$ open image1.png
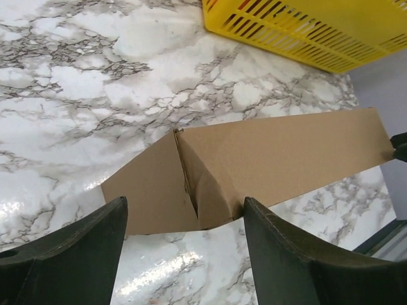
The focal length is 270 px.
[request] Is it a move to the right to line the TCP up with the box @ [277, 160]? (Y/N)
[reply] Y
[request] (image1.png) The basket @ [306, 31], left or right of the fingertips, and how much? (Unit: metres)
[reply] right 0.19
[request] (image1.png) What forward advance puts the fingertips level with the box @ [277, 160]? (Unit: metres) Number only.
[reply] 0.04
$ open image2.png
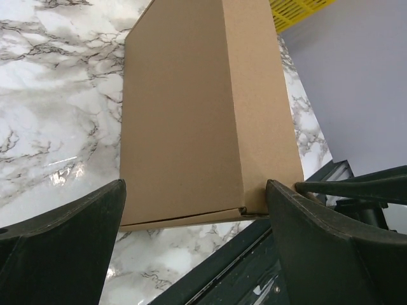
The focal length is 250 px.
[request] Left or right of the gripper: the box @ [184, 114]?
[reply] left
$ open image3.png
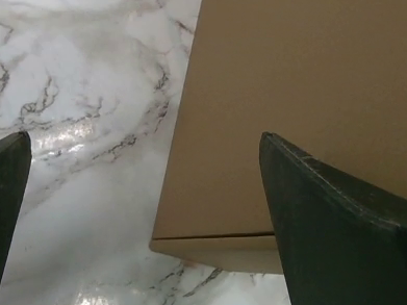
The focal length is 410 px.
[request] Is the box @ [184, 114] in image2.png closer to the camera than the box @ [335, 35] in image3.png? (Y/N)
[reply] N
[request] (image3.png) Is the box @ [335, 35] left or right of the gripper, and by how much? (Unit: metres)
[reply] right 0.08
